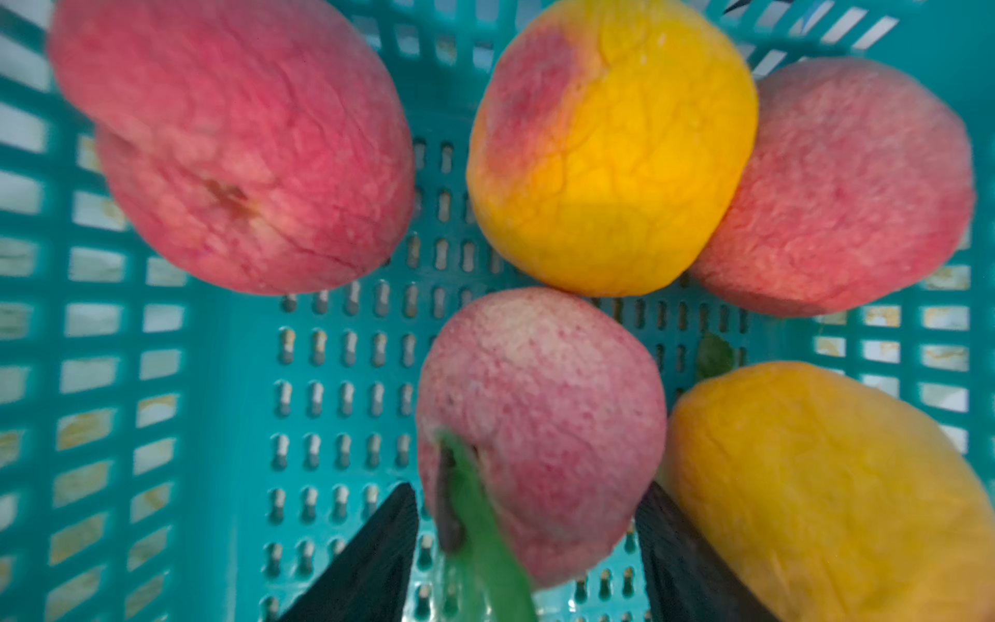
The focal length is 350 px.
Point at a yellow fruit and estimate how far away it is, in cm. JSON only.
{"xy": [616, 122], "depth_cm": 6.7}
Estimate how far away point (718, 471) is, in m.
0.087
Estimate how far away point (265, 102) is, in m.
0.061
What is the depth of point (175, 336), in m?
0.107
